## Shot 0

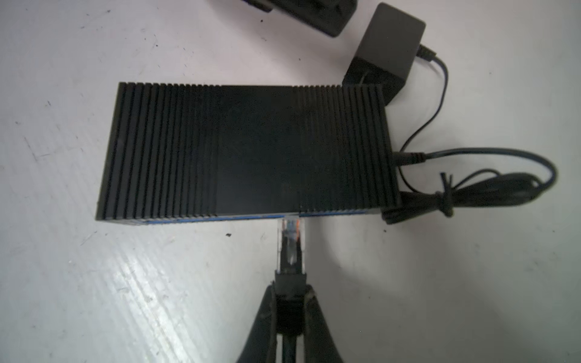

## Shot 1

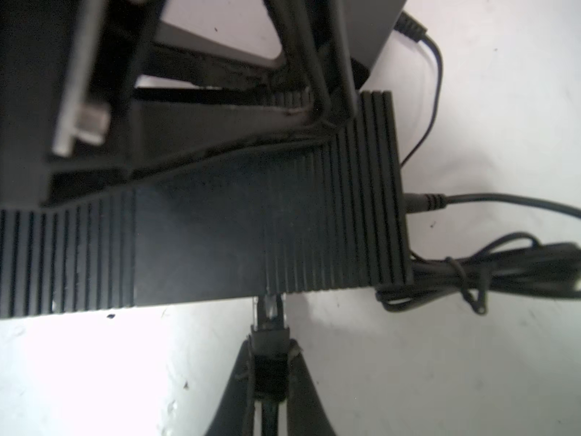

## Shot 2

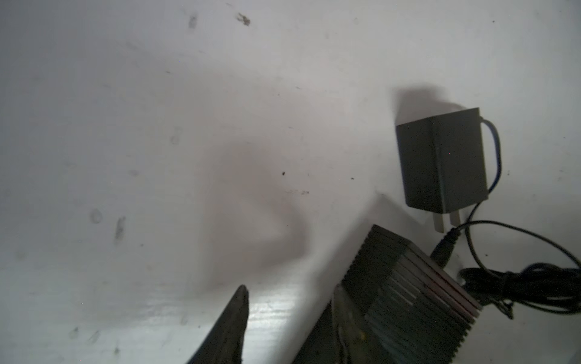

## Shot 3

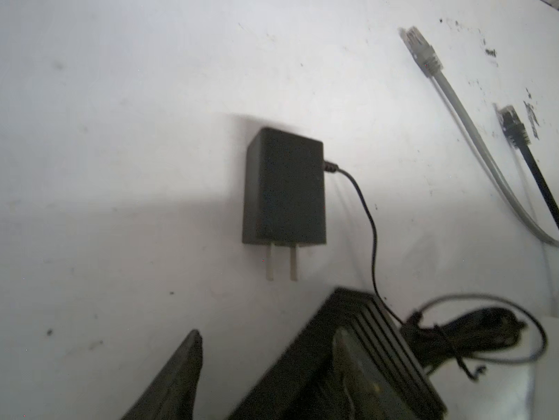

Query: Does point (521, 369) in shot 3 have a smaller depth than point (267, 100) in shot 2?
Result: no
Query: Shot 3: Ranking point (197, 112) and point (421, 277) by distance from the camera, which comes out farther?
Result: point (421, 277)
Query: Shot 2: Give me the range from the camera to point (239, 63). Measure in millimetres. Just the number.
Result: 101
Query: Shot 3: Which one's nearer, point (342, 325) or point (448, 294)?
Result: point (342, 325)
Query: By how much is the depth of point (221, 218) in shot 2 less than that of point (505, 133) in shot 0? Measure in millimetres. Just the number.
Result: 45
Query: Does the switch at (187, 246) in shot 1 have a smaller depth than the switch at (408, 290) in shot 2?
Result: yes
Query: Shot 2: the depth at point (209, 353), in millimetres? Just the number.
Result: 61
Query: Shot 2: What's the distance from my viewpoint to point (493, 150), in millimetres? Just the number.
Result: 148
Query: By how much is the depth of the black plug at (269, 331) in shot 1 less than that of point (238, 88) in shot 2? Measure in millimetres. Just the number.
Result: 22
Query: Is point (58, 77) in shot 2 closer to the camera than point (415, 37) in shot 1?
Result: yes
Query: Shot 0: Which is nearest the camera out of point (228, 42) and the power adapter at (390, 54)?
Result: power adapter at (390, 54)
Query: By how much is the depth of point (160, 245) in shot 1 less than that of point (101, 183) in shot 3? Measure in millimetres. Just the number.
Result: 28
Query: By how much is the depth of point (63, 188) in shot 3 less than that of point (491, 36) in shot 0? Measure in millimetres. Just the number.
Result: 81
